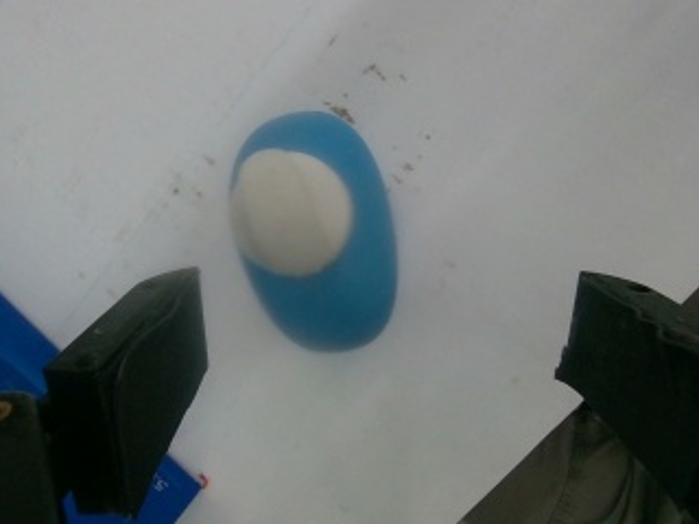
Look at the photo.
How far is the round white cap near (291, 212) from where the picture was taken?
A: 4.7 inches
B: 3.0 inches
A: 4.7 inches
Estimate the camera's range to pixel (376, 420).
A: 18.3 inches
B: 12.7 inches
B: 12.7 inches
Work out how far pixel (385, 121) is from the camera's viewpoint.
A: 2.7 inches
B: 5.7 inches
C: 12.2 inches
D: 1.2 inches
C: 12.2 inches
